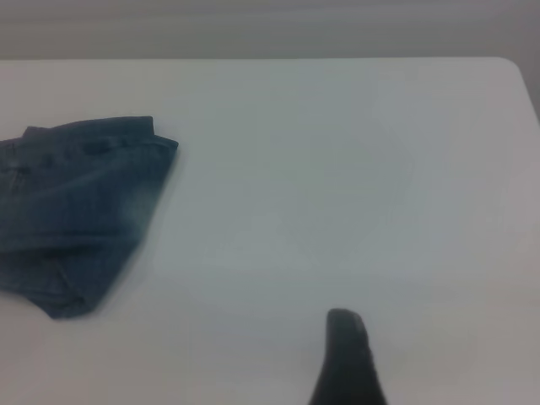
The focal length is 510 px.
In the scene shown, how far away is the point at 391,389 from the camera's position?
0.292 feet
